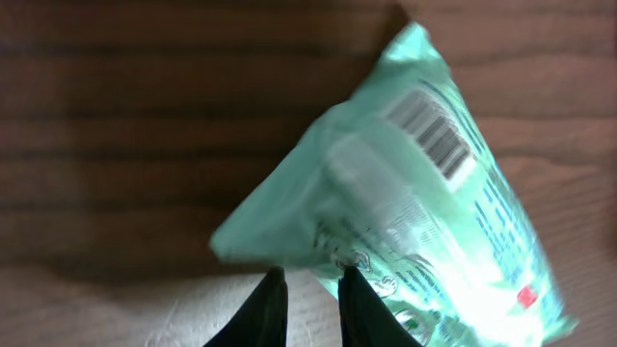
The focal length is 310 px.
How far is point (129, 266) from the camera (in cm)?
9.0
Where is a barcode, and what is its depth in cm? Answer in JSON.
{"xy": [418, 115], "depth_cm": 8.5}
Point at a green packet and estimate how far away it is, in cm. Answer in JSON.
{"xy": [387, 199], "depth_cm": 8.0}
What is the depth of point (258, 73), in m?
0.089
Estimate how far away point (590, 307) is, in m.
0.160
